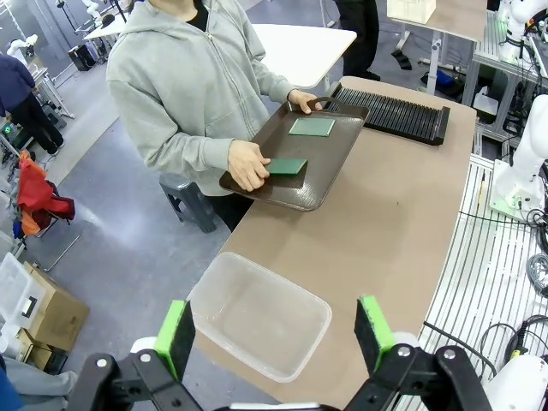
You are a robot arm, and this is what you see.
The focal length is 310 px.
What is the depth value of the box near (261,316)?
Approx. 0.763 m
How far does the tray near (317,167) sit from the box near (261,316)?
Approx. 0.403 m
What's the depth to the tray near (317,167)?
Approx. 0.748 m
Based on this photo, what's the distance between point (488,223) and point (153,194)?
Approx. 2.244 m
